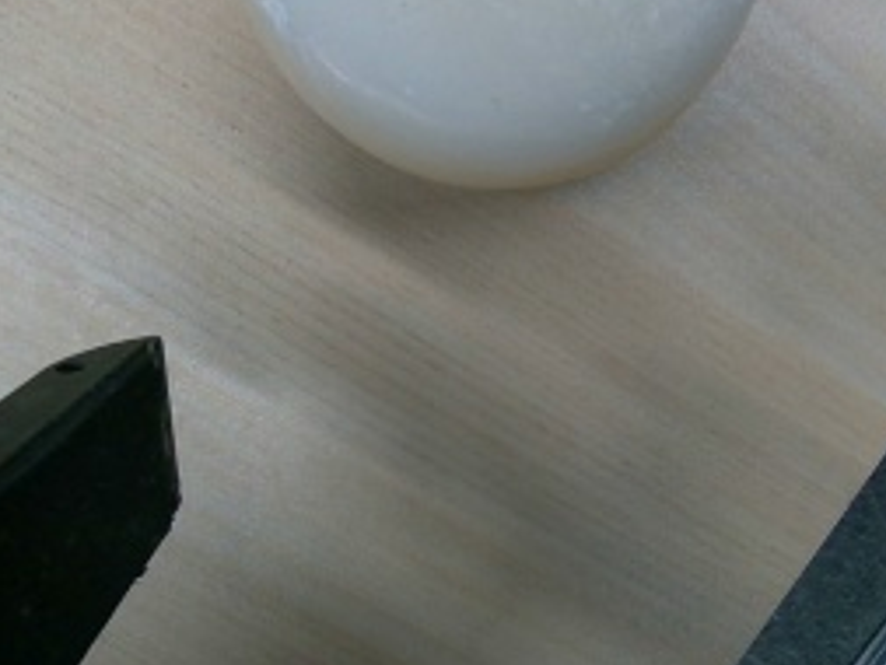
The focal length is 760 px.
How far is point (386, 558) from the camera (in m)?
0.13
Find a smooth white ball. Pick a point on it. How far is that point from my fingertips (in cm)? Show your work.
Where the fingertips would meet: pixel (534, 373), depth ≈ 11.2 cm
Smooth white ball: pixel (499, 29), depth ≈ 8.4 cm
Ahead = object depth - fingertip depth = 8.4 - 11.2 = -2.8 cm
Right of the fingertips ≈ -0.6 cm
Down from the fingertips ≈ -4.0 cm
Straight-line distance = √(ahead² + right² + down²) = √((-2.8)² + (-0.6)² + (-4.0)²) = 4.9 cm
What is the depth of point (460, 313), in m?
0.13
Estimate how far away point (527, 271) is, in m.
0.13
